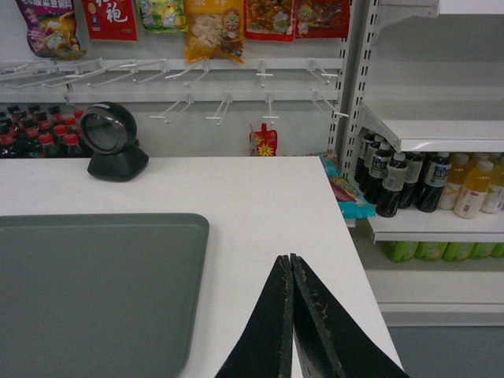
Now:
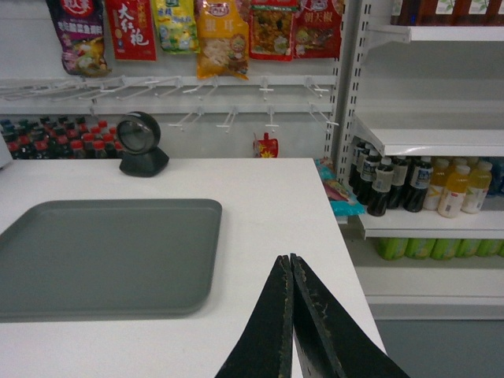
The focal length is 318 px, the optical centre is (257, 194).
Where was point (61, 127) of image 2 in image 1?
[30, 118]
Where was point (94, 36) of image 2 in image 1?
[63, 11]
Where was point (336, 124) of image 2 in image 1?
[344, 115]
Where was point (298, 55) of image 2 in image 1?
[301, 34]
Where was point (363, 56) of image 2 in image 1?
[374, 36]
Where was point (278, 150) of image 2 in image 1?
[277, 143]
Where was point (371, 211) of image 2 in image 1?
[380, 211]
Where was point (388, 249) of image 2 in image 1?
[397, 250]
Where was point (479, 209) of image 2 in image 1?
[499, 208]
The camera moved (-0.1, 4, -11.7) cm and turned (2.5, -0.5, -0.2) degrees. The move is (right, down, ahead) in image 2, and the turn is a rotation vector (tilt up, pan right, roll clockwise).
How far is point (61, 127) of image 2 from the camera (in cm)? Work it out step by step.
Match in image 1: (30, 118)
Lens distortion: small
Corrected for the turn = (30, 118) rotated by (-2.5, 0.5, 0.2) degrees = (37, 132)
Disparity in x = 37 - 61 = -24 px
Pixels from centre = 37 - 257 = -220 px
Depth = (focal length × move right - pixels from centre × move ahead) / disparity = (318 × (-0.1) - (-220) × (-11.7)) / (-24) = (-31.8 - 2574) / (-24) = -2605.8 / (-24) = 108.6 cm
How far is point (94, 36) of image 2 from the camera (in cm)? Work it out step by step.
Match in image 1: (63, 11)
Lens distortion: small
Corrected for the turn = (63, 11) rotated by (-2.5, 0.5, 0.2) degrees = (72, 29)
Disparity in x = 72 - 94 = -22 px
Pixels from centre = 72 - 257 = -185 px
Depth = (focal length × move right - pixels from centre × move ahead) / disparity = (318 × (-0.1) - (-185) × (-11.7)) / (-22) = (-31.8 - 2164.5) / (-22) = -2196.3 / (-22) = 99.8 cm
